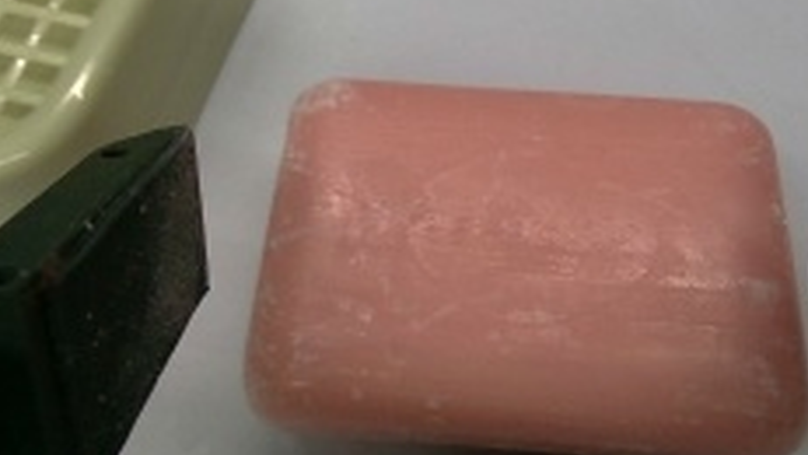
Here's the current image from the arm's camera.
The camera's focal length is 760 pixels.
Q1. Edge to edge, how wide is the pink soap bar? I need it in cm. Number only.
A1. 5.0

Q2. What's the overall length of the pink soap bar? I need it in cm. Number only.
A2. 7.3

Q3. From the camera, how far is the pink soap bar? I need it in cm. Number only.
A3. 10.2

